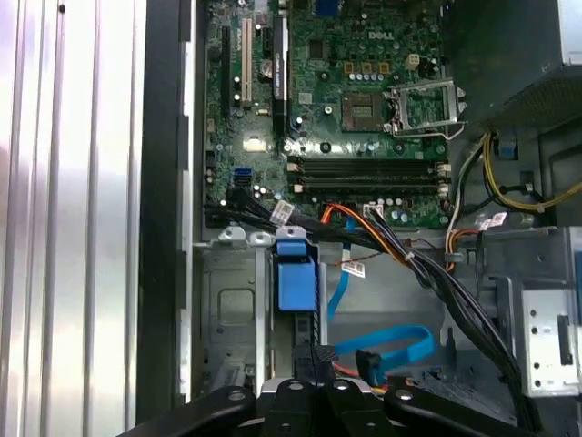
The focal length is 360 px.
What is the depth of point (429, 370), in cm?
36.1
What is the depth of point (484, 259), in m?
0.307
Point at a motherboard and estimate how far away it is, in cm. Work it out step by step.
Pixel: (306, 73)
Endpoints: (206, 114), (443, 114)
Size in the image = 443 - 206 = 237 px
Actual size ≈ 24.1 cm
Depth = focal length · actual size / size in the image = 360 · 24.1 / 237 = 36.6 cm
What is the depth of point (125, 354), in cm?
34.9
